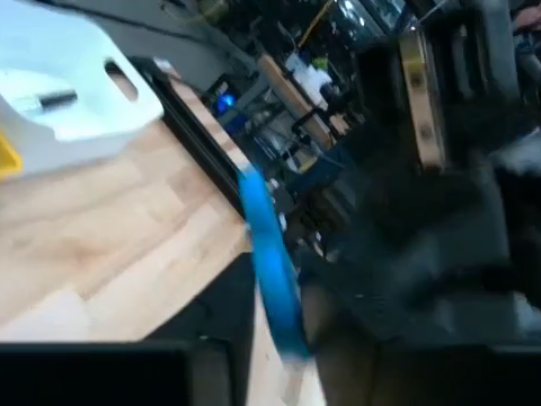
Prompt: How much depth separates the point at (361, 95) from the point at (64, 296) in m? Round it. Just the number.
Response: 0.11

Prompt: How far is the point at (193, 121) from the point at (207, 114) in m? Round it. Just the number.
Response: 0.12

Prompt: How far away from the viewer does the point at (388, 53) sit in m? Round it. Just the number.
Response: 0.16

